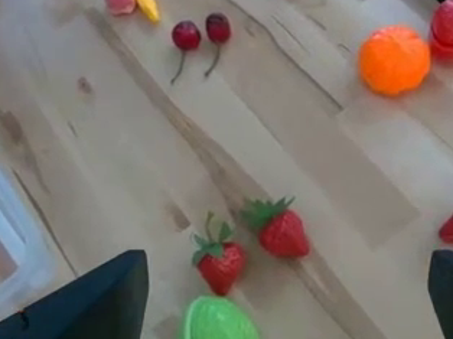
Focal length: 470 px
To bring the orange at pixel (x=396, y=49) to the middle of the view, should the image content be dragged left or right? Left.
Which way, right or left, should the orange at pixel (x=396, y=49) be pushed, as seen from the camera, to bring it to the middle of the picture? Left.
